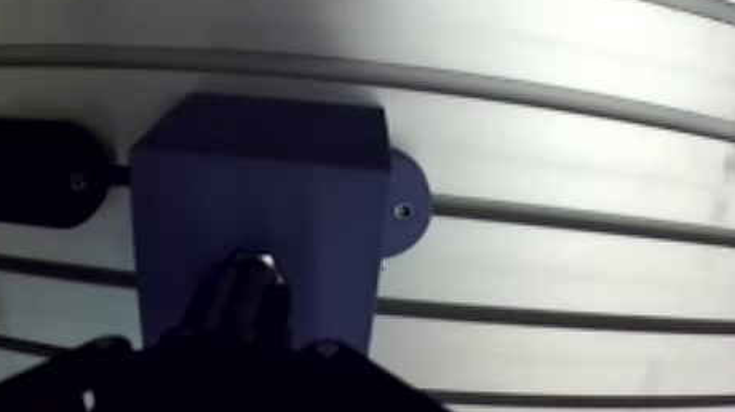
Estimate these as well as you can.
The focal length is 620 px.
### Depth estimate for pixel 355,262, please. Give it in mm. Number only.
177

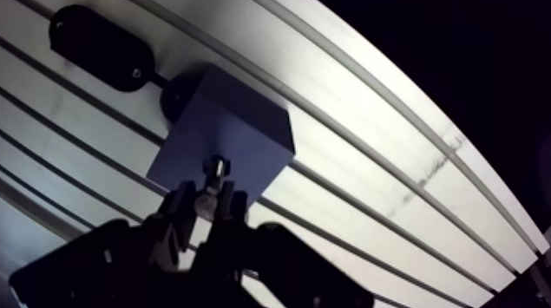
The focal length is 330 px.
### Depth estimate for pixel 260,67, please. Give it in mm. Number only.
253

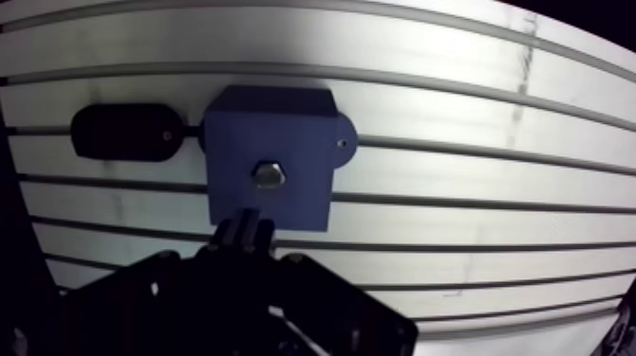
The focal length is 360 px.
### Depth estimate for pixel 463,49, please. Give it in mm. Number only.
239

